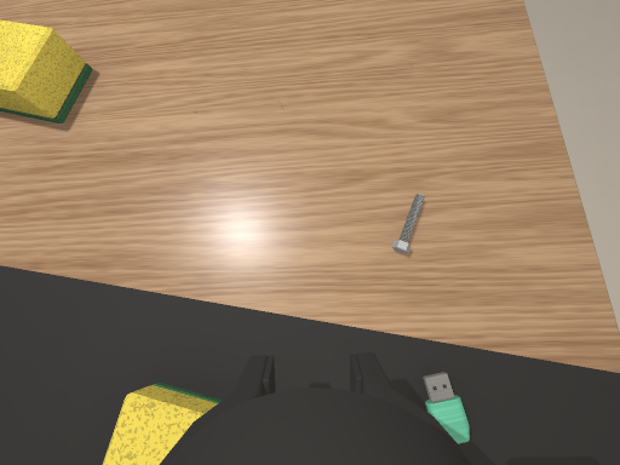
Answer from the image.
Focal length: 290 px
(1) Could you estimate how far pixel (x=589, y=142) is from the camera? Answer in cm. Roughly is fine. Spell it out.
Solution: one hundred two centimetres
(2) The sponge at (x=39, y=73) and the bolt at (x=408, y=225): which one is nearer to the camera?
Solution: the bolt
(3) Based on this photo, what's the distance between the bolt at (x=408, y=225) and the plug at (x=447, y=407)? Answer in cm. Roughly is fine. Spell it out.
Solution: ten centimetres
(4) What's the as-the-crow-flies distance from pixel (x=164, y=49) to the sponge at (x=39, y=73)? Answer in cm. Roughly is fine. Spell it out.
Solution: nine centimetres
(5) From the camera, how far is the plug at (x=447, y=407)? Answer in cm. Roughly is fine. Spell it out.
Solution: fifteen centimetres
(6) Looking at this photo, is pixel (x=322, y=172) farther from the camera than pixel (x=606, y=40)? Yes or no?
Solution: no
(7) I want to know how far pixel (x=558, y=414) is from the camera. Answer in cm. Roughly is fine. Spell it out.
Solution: fifteen centimetres
